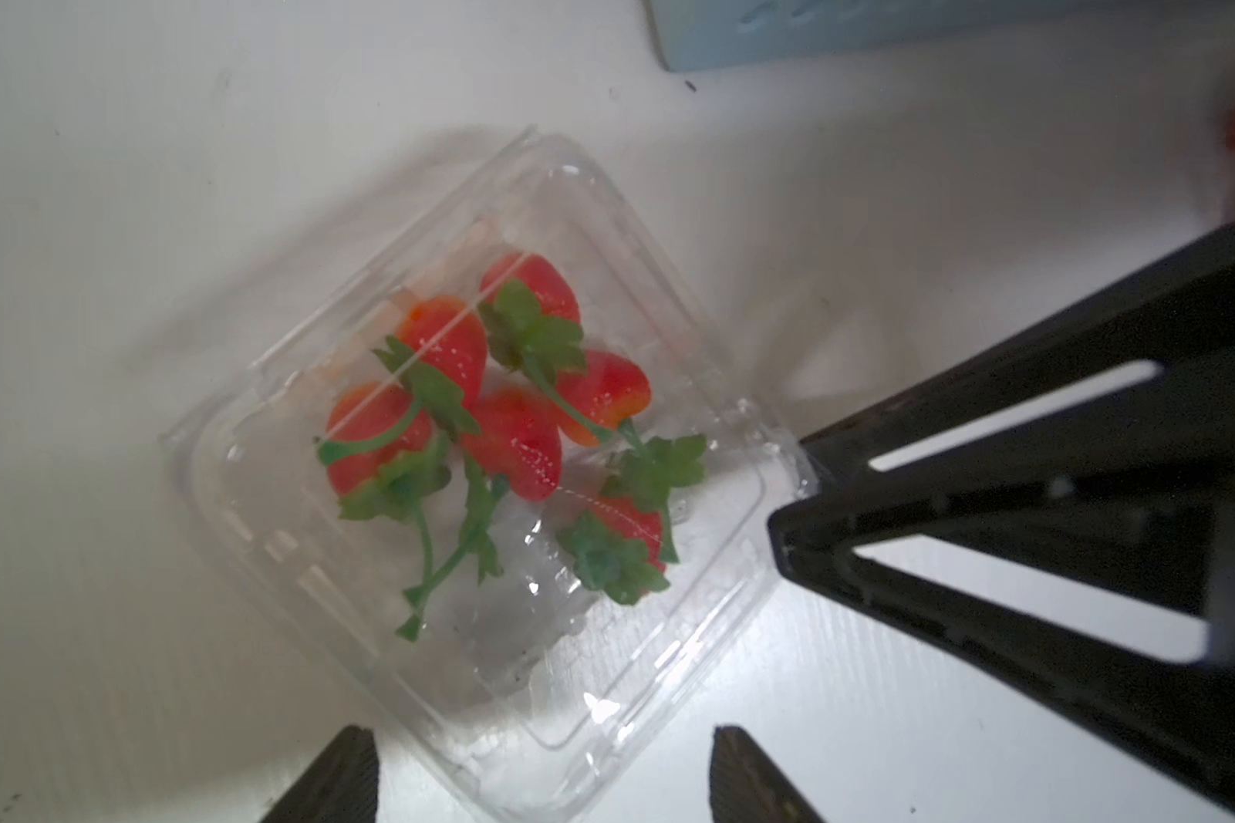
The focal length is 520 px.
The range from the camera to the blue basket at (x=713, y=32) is 13.5 centimetres.
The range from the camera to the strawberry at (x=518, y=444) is 12.4 centimetres.
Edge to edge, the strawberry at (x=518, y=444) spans 2.5 centimetres.
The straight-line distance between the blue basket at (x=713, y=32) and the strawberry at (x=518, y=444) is 11.3 centimetres.
